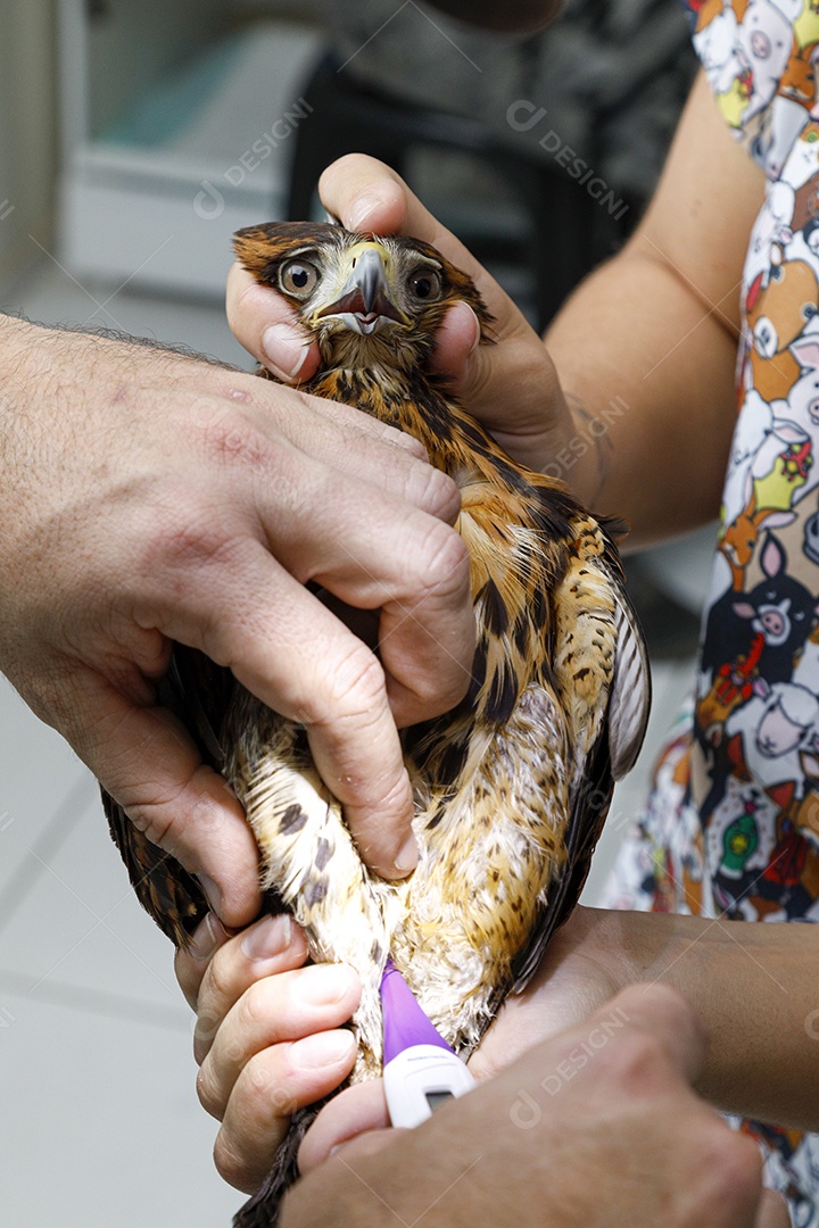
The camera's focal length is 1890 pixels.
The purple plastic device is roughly 16 mm across.
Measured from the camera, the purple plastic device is 446 mm away.
